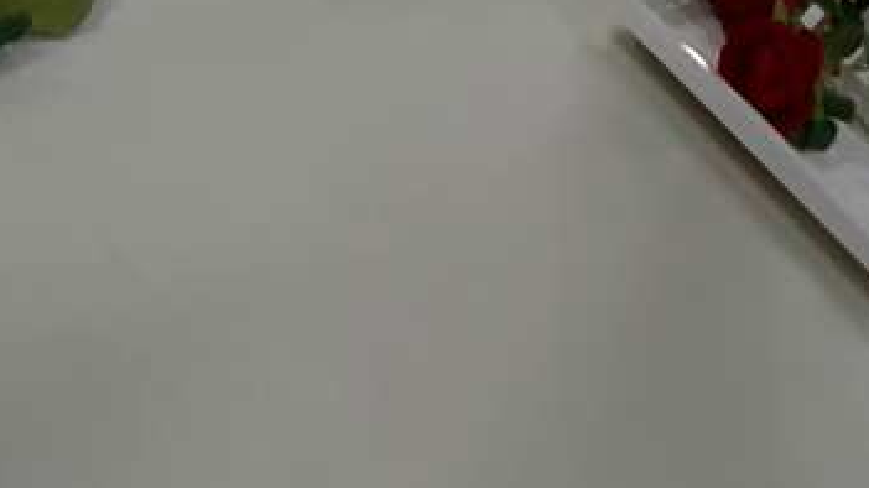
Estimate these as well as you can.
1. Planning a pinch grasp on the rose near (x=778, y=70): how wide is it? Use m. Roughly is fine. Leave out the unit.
0.08
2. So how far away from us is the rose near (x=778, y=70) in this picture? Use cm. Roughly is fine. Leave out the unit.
74
